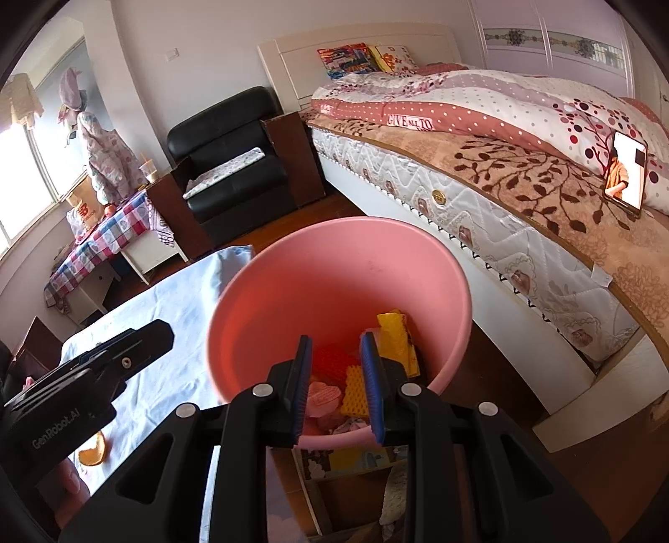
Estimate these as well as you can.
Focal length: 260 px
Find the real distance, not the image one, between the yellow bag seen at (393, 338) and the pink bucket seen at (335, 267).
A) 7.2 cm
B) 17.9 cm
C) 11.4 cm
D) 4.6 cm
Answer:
C)
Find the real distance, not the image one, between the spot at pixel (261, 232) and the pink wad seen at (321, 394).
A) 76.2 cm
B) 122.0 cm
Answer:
B)
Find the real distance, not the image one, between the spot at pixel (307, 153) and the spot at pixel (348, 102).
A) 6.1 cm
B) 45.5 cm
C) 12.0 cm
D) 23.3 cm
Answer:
B)
